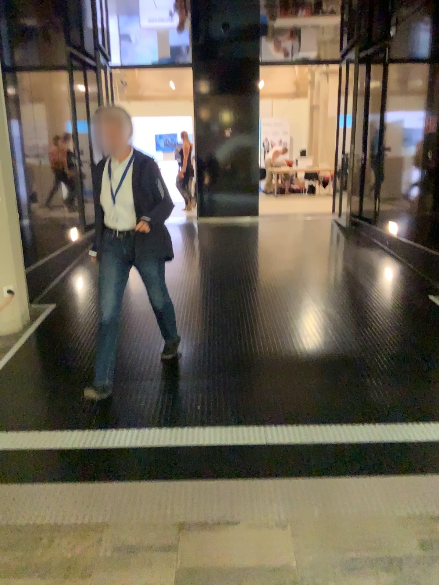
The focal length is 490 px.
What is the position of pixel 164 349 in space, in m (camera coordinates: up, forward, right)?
(-0.42, 3.50, -0.40)

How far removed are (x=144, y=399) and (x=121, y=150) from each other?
1523 mm

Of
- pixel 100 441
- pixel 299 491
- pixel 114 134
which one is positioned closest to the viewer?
pixel 299 491

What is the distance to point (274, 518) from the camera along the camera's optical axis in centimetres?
207

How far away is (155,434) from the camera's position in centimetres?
263

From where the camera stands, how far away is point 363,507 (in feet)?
6.97

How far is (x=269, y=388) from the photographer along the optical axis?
3.12 meters

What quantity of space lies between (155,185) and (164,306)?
887 millimetres

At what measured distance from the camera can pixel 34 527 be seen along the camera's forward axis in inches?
80.2

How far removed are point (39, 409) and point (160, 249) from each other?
1.24m

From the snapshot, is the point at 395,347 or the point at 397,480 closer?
the point at 397,480

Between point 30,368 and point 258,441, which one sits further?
point 30,368

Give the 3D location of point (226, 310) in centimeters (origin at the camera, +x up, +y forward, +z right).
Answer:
(-18, 436, 5)

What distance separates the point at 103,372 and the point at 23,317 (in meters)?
1.71

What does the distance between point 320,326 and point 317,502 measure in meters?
1.99

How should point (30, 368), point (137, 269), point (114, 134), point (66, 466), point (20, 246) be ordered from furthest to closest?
point (20, 246) > point (30, 368) > point (137, 269) > point (114, 134) > point (66, 466)

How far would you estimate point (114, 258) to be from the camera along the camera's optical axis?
10.1 ft

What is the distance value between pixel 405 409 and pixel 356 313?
1420 millimetres

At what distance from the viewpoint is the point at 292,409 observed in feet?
9.45

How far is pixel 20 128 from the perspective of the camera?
14.7 feet

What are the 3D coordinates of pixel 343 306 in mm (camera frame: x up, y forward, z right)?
(-138, 4348, 1093)

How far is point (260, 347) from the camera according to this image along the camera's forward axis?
12.1 ft

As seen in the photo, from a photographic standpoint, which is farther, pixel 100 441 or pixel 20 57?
pixel 20 57
